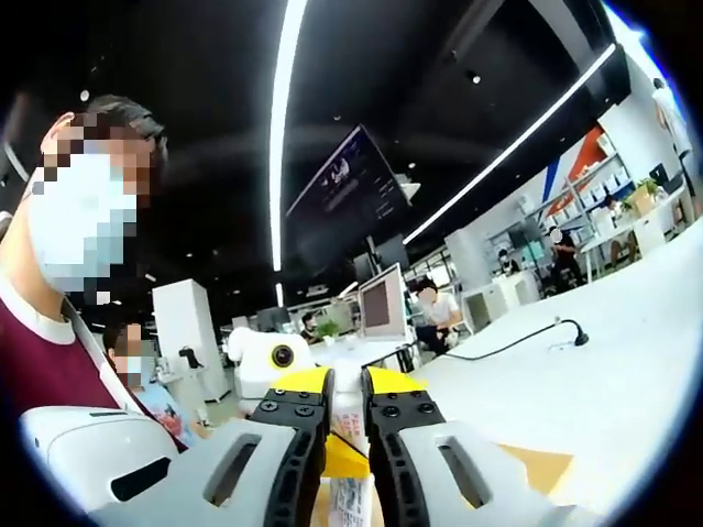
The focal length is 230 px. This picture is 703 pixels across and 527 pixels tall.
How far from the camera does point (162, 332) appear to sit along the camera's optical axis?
124.28 inches

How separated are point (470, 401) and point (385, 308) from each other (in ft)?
1.485

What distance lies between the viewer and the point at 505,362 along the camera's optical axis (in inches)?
19.89

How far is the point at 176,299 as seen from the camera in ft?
11.414

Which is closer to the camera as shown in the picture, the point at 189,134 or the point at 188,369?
the point at 189,134

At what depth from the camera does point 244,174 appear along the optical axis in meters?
2.638

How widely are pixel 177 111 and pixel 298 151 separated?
165.3cm

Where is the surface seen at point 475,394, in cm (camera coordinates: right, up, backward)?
(28.8, -30.1, -41.8)

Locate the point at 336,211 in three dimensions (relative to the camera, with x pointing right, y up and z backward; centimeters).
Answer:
(-5.7, 19.4, -85.5)

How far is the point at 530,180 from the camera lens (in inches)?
155.64

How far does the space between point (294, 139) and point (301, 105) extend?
0.492 metres

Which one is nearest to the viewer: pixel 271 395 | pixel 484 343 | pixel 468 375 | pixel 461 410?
pixel 271 395

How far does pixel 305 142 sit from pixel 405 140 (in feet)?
4.720

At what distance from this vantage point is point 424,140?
302.5cm

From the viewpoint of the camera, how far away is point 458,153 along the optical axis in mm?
3387

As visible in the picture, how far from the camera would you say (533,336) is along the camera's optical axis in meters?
0.572

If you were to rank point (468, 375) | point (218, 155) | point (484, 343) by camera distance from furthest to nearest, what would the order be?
point (218, 155) > point (484, 343) > point (468, 375)

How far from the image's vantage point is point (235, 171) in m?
2.537

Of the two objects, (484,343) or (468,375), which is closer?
(468,375)

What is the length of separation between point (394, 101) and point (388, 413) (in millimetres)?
3110

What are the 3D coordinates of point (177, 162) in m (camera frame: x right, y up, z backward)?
(-2.094, 1.232, -2.030)

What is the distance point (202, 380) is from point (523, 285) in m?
6.109

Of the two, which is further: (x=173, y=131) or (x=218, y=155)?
(x=218, y=155)
